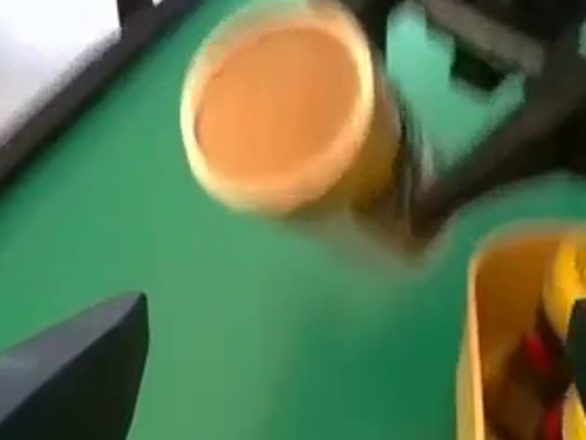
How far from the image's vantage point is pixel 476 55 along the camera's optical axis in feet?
0.879

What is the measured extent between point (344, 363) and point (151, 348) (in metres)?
0.092

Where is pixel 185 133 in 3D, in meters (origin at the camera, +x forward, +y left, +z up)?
(0.182, 0.029, 0.023)

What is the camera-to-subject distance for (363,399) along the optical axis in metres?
0.311

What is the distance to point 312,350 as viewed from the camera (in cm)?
32.5

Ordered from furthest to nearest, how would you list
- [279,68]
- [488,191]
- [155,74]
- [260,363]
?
[155,74] → [260,363] → [488,191] → [279,68]

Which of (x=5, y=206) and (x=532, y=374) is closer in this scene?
(x=532, y=374)

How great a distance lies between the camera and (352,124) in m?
0.166

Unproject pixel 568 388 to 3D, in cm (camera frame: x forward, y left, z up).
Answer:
(23.7, -9.7, -5.9)

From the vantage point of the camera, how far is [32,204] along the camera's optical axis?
1.234ft

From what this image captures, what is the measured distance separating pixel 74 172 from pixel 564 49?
278 mm

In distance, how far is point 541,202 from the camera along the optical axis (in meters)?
0.389

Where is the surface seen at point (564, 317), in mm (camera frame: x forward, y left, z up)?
(222, -89, -32)

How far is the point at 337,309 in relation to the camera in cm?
34.0

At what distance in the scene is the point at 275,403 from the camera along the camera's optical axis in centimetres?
30.9

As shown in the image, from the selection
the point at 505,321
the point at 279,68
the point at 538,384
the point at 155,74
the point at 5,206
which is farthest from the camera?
the point at 155,74

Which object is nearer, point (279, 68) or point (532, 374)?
point (279, 68)

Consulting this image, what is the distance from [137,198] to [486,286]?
20.1 centimetres

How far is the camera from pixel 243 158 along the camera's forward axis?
18.0 cm

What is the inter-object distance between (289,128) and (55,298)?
20.8cm

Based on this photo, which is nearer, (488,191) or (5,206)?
(488,191)

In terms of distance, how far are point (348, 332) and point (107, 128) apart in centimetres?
19.7

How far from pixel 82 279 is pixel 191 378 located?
0.263 feet
